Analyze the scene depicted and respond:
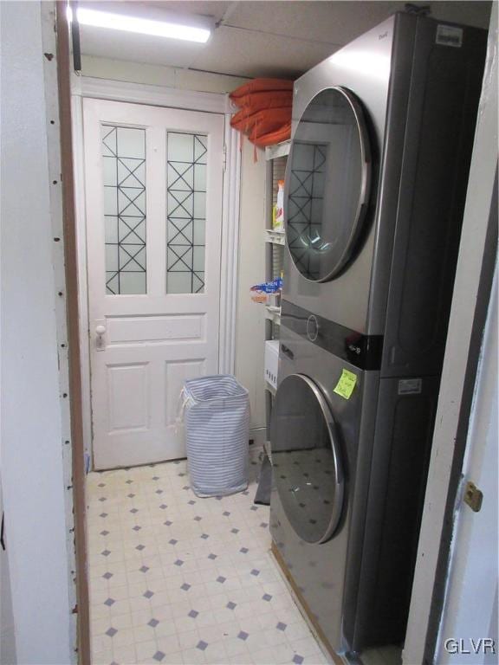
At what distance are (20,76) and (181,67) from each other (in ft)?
7.10

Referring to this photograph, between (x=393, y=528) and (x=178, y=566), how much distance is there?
1.02 meters

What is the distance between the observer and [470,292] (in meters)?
0.86

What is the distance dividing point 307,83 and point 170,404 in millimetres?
1902

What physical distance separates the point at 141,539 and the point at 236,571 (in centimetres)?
48

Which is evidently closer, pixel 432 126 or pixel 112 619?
pixel 432 126

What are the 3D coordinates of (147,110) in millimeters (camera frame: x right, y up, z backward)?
(-535, 1167, -2445)

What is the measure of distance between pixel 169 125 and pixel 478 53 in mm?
1691

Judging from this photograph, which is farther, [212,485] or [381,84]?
[212,485]

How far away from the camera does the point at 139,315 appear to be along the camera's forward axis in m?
2.66

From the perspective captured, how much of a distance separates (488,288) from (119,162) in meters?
2.15

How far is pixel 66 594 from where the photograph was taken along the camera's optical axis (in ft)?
2.27

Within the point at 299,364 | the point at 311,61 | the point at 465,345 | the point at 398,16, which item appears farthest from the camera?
the point at 311,61

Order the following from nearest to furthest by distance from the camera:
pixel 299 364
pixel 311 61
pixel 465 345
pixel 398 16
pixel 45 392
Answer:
pixel 45 392, pixel 465 345, pixel 398 16, pixel 299 364, pixel 311 61

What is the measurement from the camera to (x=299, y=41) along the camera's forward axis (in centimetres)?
200

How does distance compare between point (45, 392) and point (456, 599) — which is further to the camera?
point (456, 599)

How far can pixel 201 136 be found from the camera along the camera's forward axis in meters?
2.59

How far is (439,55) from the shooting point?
3.88 feet

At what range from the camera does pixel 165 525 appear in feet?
7.47

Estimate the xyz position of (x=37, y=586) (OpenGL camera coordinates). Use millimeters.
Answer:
(-307, -368, -675)

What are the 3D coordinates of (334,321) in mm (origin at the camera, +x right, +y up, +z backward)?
(264, 34, -1443)

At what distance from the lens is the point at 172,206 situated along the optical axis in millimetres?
2604

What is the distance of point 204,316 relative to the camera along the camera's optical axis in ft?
9.16
